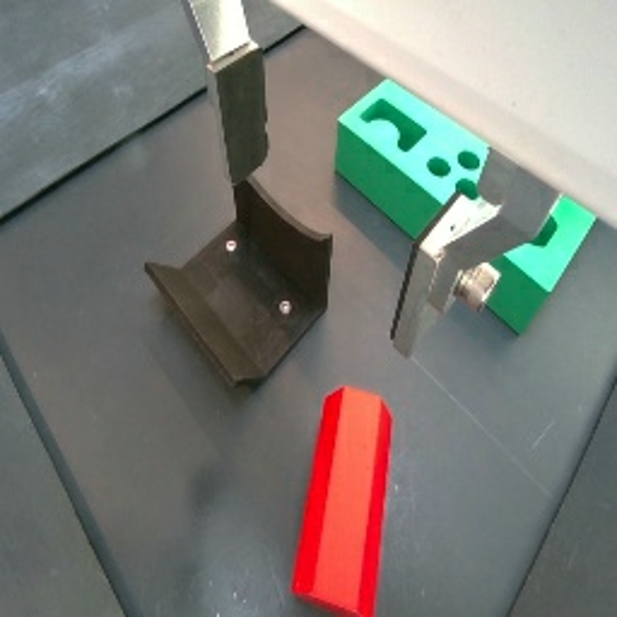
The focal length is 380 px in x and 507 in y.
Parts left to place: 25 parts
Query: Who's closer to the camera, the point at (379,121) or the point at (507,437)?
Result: the point at (507,437)
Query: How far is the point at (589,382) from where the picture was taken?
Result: 12.4 in
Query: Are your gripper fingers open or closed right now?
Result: My gripper fingers are open, with a wide gap between them.
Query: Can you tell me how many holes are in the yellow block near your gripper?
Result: There's no yellow block in view; the block with holes in it is green.
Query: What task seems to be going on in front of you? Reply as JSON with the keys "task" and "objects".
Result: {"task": "handling or placing parts on a work surface, possibly picking up the red block", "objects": ["red block", "black holder", "green block with holes"]}
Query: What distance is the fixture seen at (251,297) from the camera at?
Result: 13.4 in
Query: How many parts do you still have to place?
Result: I still have 25 parts left to place.
